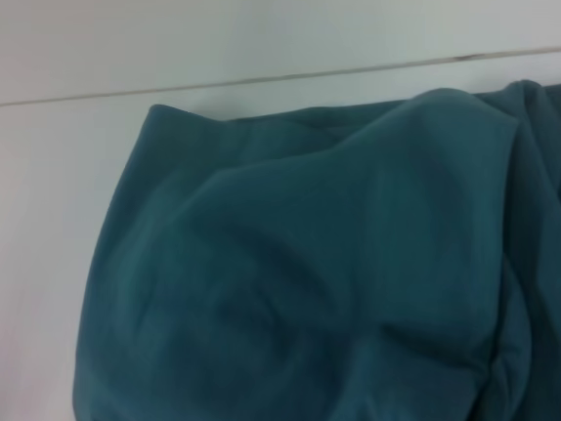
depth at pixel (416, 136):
0.281 metres
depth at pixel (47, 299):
0.408 metres
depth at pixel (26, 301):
0.416 metres
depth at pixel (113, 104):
0.457 metres
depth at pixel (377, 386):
0.239 metres
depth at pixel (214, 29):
0.439 metres
